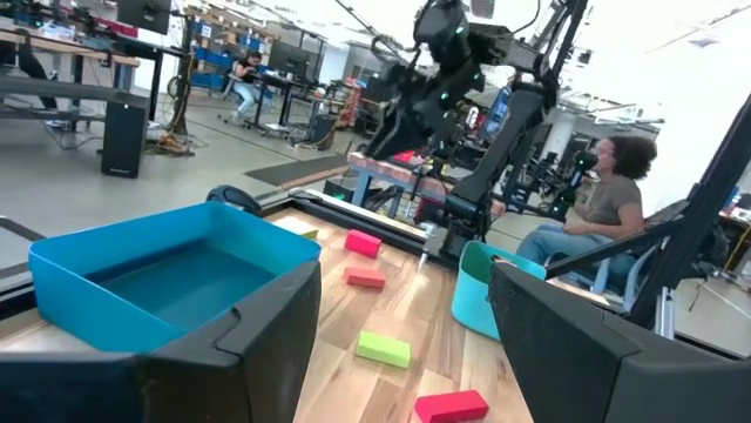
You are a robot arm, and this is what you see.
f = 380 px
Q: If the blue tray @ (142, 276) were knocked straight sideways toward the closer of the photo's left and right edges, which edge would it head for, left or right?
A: left
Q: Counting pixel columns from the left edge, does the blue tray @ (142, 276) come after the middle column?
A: no
